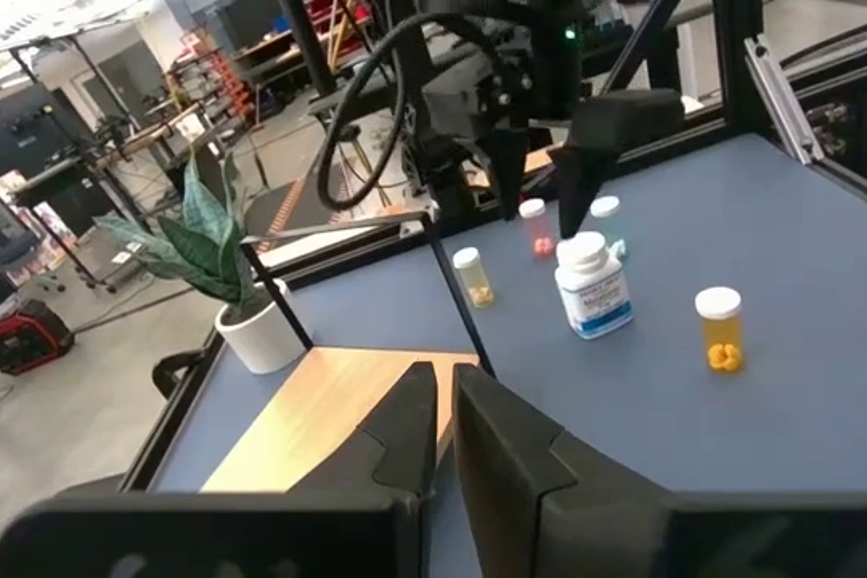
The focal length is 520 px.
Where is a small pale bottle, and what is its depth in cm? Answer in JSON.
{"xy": [468, 265], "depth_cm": 52.7}
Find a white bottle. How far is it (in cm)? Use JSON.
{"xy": [590, 273], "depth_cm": 41.9}
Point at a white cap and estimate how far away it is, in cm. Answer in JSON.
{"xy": [718, 299], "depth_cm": 34.4}
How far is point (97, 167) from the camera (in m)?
4.066
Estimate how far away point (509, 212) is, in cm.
42.9
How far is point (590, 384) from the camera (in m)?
0.415
